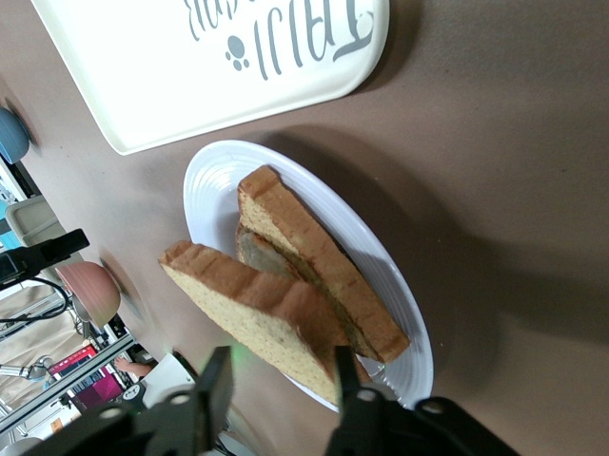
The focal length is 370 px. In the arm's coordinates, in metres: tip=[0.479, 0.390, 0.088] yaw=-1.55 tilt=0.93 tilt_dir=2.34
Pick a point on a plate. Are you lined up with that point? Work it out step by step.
Plate: at (216, 170)
Going straight down, the gripper lands at: (298, 348)
Gap right in the picture: about -0.112 m
Gap up in the picture: about 0.031 m
Picture right, in the arm's axes = (cos(yaw), sin(yaw)) = (cos(-1.55), sin(-1.55)) = (0.021, -1.000)
Picture up, in the arm's axes = (-sin(yaw), cos(yaw)) = (1.000, 0.021)
Move = gap right * picture right + gap up * picture up = -0.112 * (0.021, -1.000) + 0.031 * (1.000, 0.021) = (0.029, 0.113) m
Target = tip + move = (0.479, 0.390) + (0.029, 0.113) = (0.508, 0.503) m
Distance to move = sqrt(0.029^2 + 0.113^2) = 0.117 m
Lined up (within 0.02 m)? 0.117 >= 0.02, so no
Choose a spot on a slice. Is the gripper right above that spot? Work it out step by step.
Slice: at (271, 211)
Going straight down, the gripper lands at: (298, 348)
Gap right in the picture: about -0.043 m
Gap up in the picture: about 0.042 m
Picture right, in the arm's axes = (cos(yaw), sin(yaw)) = (cos(-1.55), sin(-1.55)) = (0.021, -1.000)
Picture up, in the arm's axes = (-sin(yaw), cos(yaw)) = (1.000, 0.021)
Move = gap right * picture right + gap up * picture up = -0.043 * (0.021, -1.000) + 0.042 * (1.000, 0.021) = (0.041, 0.044) m
Target = tip + move = (0.479, 0.390) + (0.041, 0.044) = (0.520, 0.434) m
Distance to move = sqrt(0.041^2 + 0.044^2) = 0.060 m
Lined up (within 0.02 m)? 0.060 >= 0.02, so no
